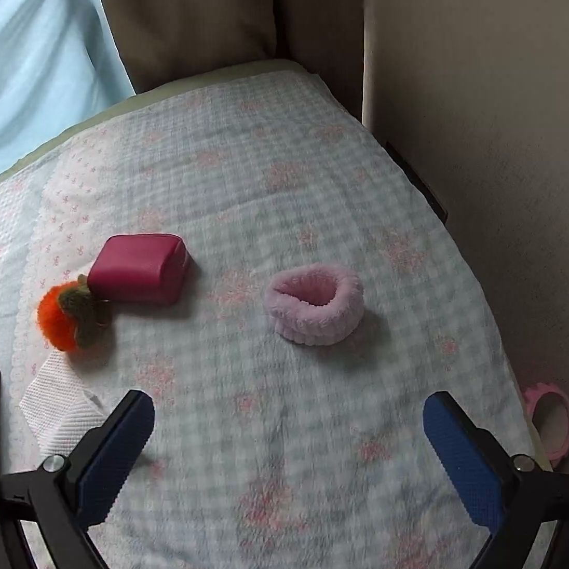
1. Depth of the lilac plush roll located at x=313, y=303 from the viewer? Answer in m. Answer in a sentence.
From the viewpoint of this photo, the lilac plush roll located at x=313, y=303 is 0.247 meters away.
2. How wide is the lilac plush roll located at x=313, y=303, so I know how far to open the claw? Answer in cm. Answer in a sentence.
For the lilac plush roll located at x=313, y=303, the width is 7.5 centimeters.
